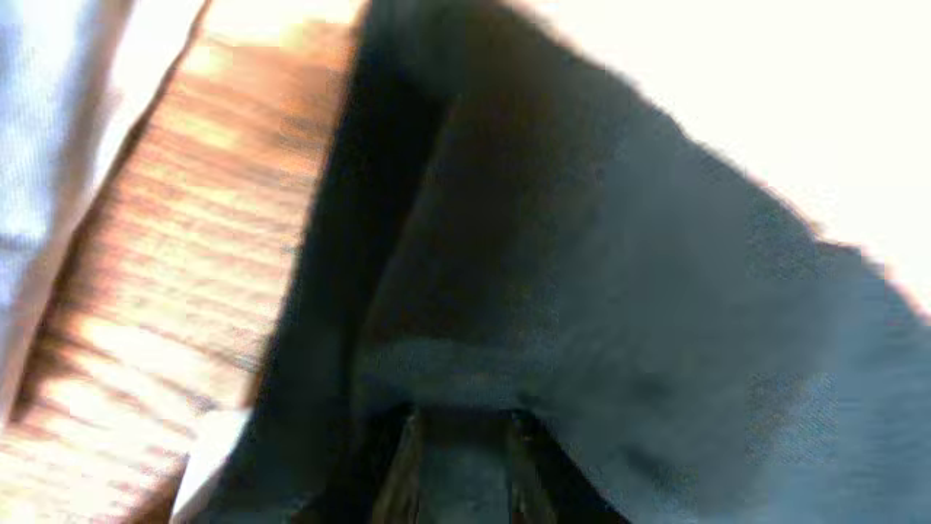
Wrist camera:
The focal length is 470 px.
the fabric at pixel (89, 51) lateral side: Left.
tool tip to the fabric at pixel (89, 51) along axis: 1 centimetre.
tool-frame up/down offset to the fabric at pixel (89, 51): Up by 7 centimetres.
